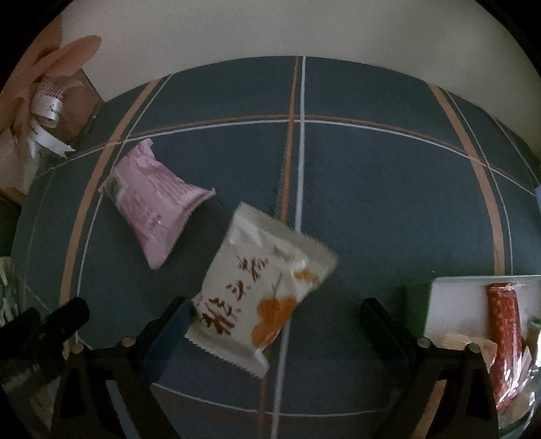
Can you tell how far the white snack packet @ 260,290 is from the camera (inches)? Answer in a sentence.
The estimated depth of the white snack packet @ 260,290 from the camera is 4.1 in.
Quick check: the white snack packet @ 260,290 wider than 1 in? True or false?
true
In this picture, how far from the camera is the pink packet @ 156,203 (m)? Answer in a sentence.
The range from the camera to the pink packet @ 156,203 is 0.110 m.
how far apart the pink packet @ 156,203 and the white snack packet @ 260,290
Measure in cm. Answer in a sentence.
The distance from the pink packet @ 156,203 to the white snack packet @ 260,290 is 8.1 cm.
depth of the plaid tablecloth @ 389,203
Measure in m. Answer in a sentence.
The camera is separated from the plaid tablecloth @ 389,203 by 0.129 m.
